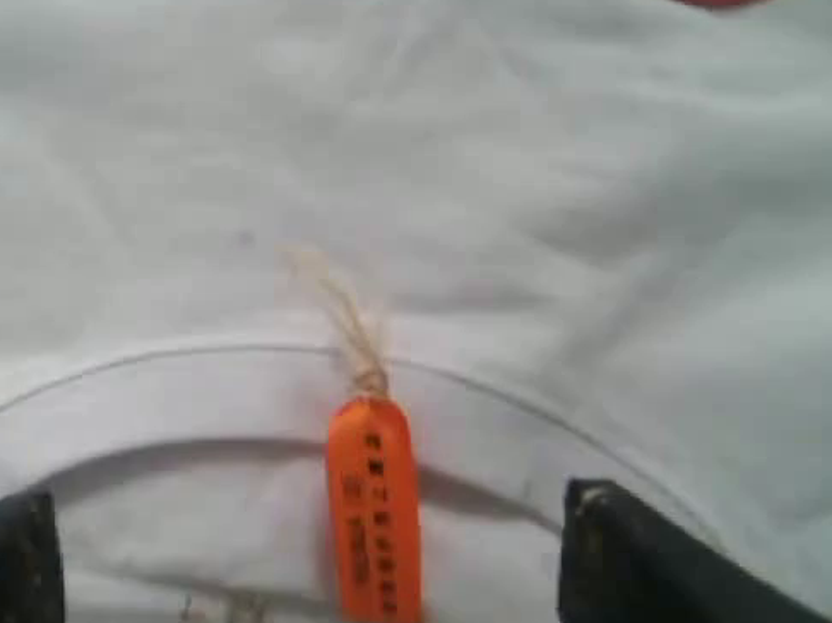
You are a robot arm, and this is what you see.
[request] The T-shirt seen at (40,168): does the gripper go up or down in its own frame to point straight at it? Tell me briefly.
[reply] Go up.
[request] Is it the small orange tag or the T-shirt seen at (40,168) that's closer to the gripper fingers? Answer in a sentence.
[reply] Relative to the fingertips, the closer of the small orange tag and the T-shirt is the small orange tag.
